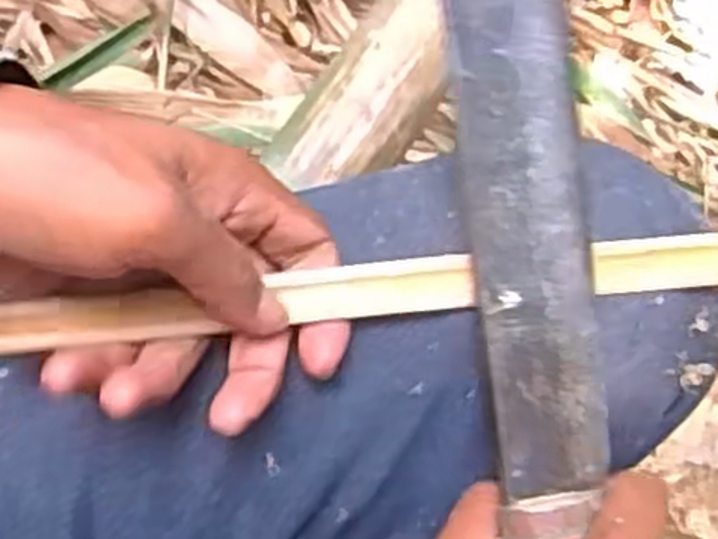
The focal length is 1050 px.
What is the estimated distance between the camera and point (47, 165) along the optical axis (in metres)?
0.275

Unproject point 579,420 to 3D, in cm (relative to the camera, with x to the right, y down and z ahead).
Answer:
(7.1, 4.9, 33.3)

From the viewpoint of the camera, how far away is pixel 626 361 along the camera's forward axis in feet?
1.131

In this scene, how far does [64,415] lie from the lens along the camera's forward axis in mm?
358

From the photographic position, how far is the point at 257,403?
0.320 meters

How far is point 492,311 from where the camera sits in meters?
0.326

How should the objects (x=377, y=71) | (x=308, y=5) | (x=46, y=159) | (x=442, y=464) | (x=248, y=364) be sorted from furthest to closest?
(x=308, y=5) → (x=377, y=71) → (x=442, y=464) → (x=248, y=364) → (x=46, y=159)

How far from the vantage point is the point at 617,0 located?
5.948ft

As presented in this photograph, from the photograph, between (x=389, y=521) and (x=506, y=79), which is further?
(x=389, y=521)

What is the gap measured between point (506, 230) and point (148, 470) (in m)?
0.143

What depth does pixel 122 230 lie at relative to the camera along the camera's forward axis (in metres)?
0.278

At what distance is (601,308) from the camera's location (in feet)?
1.127

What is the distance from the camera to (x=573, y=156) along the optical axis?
34.3 cm

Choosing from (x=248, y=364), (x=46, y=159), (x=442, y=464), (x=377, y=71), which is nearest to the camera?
(x=46, y=159)

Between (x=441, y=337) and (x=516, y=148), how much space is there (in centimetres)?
6.6

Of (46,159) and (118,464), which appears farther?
(118,464)

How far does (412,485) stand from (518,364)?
0.068 meters

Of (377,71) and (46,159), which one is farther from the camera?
(377,71)

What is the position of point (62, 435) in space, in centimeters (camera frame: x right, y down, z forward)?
(-9.9, 5.5, 35.6)

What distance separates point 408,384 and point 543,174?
8.2cm

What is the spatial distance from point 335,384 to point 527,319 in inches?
2.68

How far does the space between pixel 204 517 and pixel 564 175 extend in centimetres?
16.6

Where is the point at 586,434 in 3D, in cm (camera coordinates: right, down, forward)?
(7.3, 5.3, 33.4)
